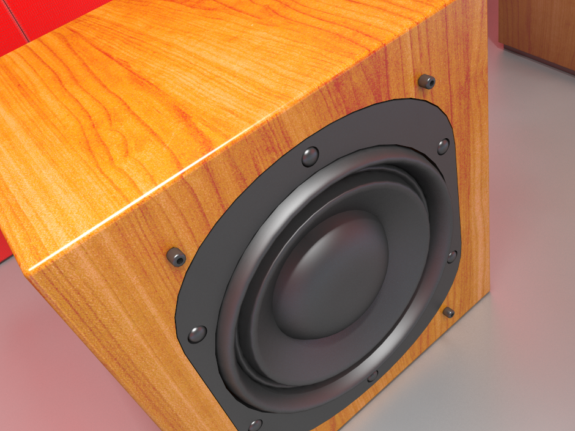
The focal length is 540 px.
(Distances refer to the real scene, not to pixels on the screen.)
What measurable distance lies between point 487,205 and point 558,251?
17 cm

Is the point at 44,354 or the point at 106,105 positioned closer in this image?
the point at 106,105

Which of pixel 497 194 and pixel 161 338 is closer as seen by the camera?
pixel 161 338

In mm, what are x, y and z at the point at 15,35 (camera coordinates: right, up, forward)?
(-387, 256, 770)

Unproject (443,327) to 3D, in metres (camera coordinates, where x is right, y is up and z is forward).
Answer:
(0.17, -0.12, 0.59)

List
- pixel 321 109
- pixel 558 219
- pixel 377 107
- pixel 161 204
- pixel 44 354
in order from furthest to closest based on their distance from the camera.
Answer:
pixel 44 354
pixel 558 219
pixel 377 107
pixel 321 109
pixel 161 204

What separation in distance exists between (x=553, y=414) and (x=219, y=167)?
1.33 ft

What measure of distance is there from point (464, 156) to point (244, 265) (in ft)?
0.74

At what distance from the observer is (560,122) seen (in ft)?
2.62

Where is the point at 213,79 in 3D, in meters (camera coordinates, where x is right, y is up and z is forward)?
(-0.05, 0.09, 0.38)

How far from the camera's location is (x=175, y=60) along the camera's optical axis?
0.42m

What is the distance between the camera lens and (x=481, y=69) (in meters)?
0.43

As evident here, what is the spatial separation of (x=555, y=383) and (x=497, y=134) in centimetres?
41

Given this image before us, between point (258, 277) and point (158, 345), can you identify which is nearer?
point (158, 345)

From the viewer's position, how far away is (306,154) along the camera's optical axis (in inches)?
13.9

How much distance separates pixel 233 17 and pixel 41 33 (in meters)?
0.47

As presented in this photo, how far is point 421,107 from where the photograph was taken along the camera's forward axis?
40 centimetres

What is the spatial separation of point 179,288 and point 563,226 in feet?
1.69

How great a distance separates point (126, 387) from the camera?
348 millimetres

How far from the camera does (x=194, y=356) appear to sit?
0.37 metres

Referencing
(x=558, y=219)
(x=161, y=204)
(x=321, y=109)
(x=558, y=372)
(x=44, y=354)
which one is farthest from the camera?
(x=44, y=354)

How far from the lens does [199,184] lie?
313 mm

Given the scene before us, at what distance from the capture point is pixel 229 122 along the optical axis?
0.33 m
